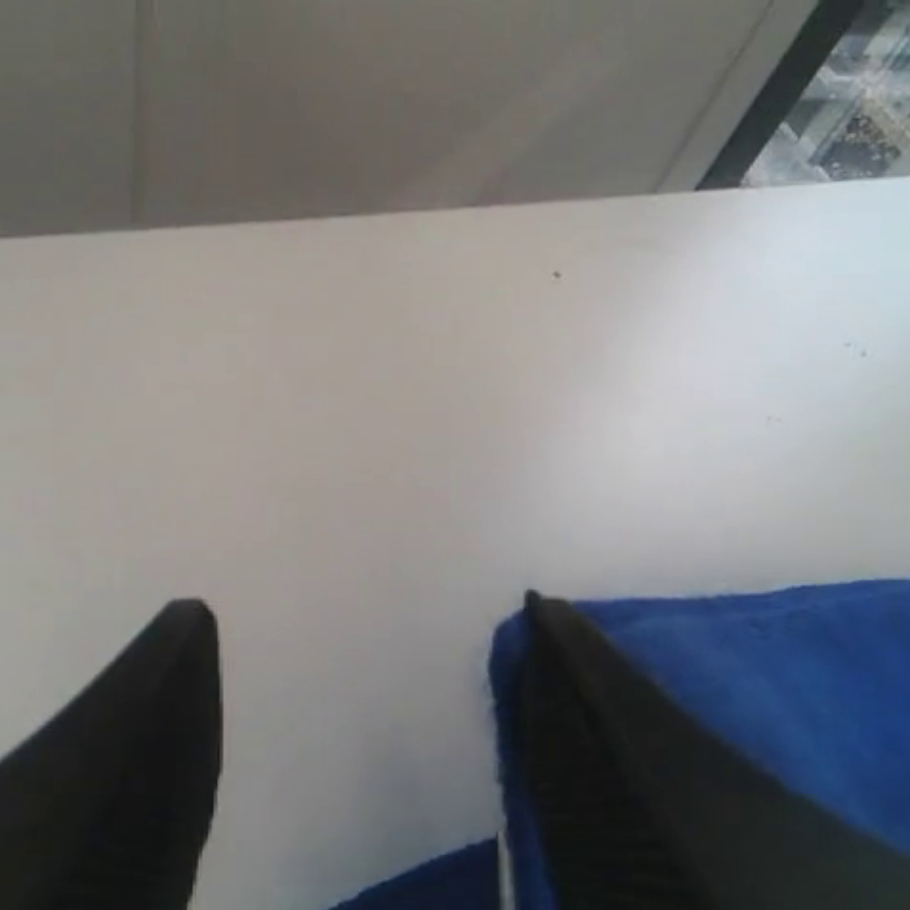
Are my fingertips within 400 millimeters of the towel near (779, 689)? Yes
